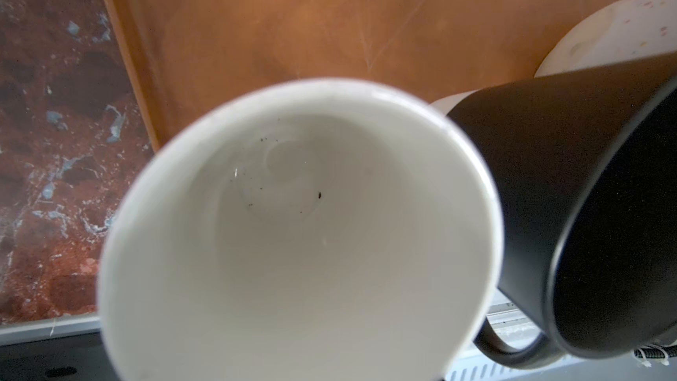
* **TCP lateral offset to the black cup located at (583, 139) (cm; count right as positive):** 7
